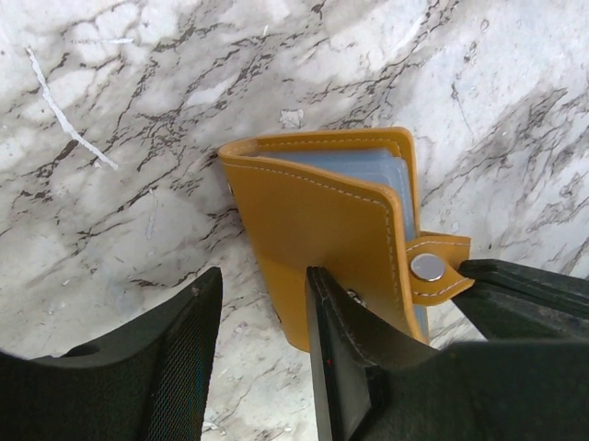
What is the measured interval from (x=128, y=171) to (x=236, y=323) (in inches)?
3.50

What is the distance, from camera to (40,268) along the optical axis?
136 millimetres

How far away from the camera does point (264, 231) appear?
0.155 m

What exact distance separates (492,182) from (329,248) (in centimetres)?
17.3

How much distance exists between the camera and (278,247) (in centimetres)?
15.5

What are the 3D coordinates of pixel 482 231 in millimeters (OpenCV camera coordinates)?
(126, 7, 271)

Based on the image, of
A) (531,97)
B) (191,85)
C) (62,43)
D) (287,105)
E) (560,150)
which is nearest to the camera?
(62,43)

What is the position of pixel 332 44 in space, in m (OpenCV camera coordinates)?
(0.016, -0.073, 0.166)

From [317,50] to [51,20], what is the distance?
0.309 ft

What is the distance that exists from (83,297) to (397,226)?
117 millimetres

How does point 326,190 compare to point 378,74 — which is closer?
point 326,190

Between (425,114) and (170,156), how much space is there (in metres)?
0.132

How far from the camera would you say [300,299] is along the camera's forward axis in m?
0.167

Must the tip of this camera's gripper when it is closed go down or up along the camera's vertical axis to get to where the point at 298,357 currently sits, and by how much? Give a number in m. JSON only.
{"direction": "down", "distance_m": 0.056}

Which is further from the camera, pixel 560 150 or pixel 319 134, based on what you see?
pixel 560 150

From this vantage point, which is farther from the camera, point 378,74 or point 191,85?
point 378,74

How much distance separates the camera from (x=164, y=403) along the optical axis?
7.3cm

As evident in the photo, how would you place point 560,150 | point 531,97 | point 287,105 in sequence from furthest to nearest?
point 560,150, point 531,97, point 287,105

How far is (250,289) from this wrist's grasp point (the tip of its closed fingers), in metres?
0.041

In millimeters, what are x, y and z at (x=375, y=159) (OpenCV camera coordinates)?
(29, -22, 142)

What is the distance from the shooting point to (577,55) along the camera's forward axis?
0.258m

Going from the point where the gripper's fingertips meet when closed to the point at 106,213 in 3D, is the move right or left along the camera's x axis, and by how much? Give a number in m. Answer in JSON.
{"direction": "left", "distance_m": 0.056}

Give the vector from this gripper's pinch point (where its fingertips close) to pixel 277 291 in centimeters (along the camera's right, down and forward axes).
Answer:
(0.4, 1.1, 2.6)

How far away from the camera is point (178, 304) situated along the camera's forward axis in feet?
0.334

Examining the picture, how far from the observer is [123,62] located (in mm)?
128

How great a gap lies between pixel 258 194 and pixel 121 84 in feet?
0.191

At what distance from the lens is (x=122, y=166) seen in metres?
0.139
